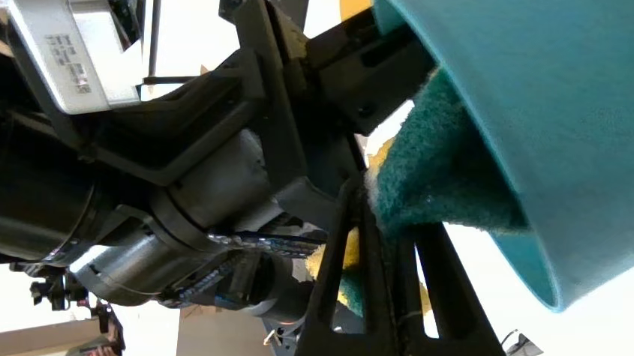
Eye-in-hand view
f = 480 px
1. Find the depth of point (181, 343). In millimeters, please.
approximately 1519 millimetres
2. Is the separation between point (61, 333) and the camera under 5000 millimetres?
yes
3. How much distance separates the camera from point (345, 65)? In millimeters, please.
approximately 179 millimetres
